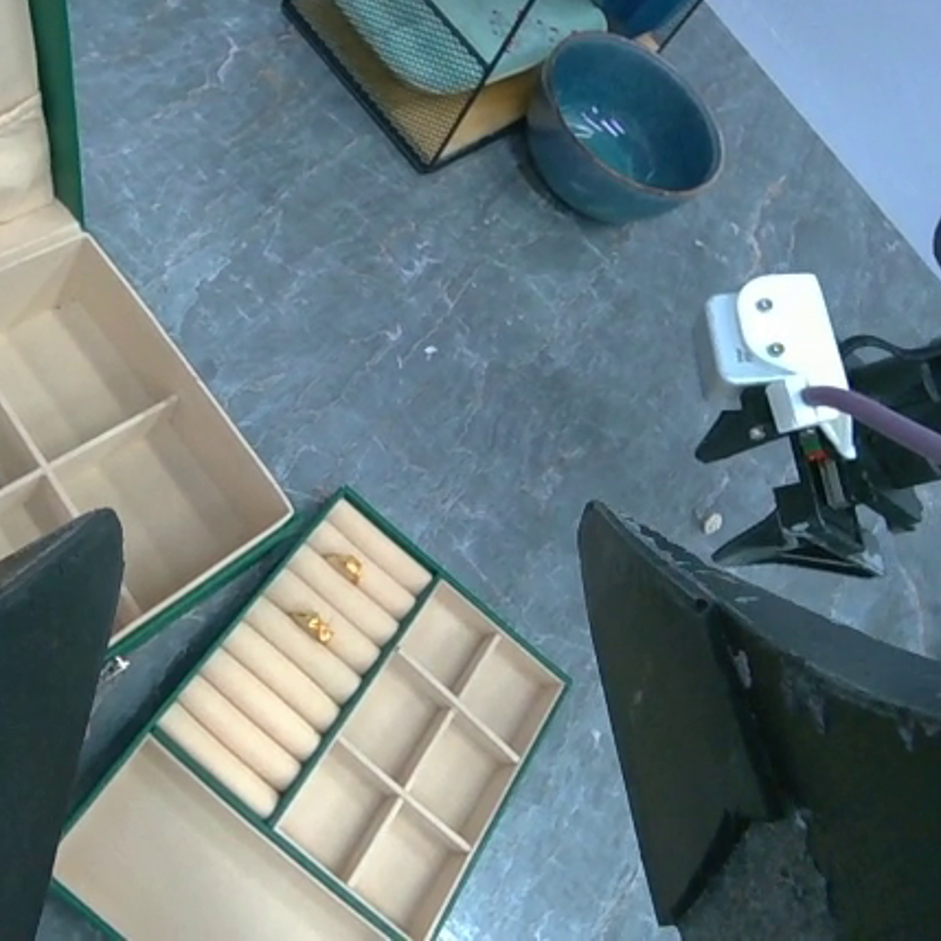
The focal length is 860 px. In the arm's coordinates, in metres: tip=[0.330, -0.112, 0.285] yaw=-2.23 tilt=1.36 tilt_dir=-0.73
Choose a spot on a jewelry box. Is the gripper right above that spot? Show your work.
Jewelry box: pixel (316, 788)
Where the gripper would land: (167, 717)
Offset right in the picture ≈ 0.072 m
Offset up in the picture ≈ -0.025 m
Picture right, in the arm's axes = (cos(yaw), sin(yaw)) = (cos(-2.23), sin(-2.23)) = (-0.612, -0.790)
Picture up, in the arm's axes = (-sin(yaw), cos(yaw)) = (0.790, -0.612)
Move = offset right * picture right + offset up * picture up = 0.072 * (-0.612, -0.790) + (-0.025) * (0.790, -0.612) = (-0.064, -0.042) m
Target = tip + move = (0.330, -0.112) + (-0.064, -0.042) = (0.266, -0.154) m
Distance to move = sqrt((-0.064)^2 + (-0.042)^2) = 0.077 m
Lined up (within 0.02 m)? 0.077 >= 0.02, so no
